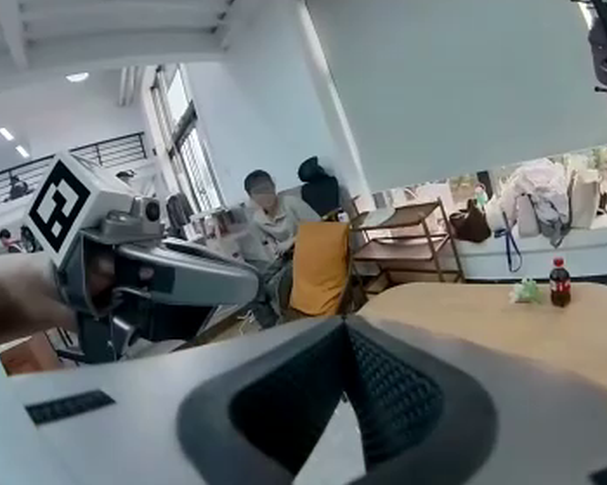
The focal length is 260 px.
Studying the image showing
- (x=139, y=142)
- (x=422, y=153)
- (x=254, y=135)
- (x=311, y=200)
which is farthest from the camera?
(x=139, y=142)

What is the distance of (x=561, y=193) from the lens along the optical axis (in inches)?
36.36

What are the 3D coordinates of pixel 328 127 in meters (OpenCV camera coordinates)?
(0.174, -0.869, 1.845)

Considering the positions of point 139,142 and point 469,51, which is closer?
point 469,51

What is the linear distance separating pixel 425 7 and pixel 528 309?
1.735 m

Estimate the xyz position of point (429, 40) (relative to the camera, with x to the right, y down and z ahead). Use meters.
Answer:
(0.750, -1.238, 1.189)

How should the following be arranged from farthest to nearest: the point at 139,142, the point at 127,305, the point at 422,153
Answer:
the point at 139,142, the point at 422,153, the point at 127,305

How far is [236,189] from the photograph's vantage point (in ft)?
11.092

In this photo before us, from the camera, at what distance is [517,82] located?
3.106ft

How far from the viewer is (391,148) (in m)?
1.769

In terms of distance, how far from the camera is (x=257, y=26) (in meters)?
1.945

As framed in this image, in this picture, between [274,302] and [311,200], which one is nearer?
[274,302]

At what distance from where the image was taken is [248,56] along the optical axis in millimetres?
2192

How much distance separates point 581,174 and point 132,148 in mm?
6803

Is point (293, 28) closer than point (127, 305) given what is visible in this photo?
No

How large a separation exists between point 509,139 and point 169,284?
66.54 inches

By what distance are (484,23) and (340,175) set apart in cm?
142.8

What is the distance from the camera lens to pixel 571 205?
0.878 metres

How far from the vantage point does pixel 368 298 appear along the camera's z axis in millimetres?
1877

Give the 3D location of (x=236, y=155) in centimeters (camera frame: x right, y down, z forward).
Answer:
(-83.1, -103.2, 305.1)

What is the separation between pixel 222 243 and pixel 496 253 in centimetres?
257.7

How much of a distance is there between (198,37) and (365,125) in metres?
2.093

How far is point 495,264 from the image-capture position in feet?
4.380
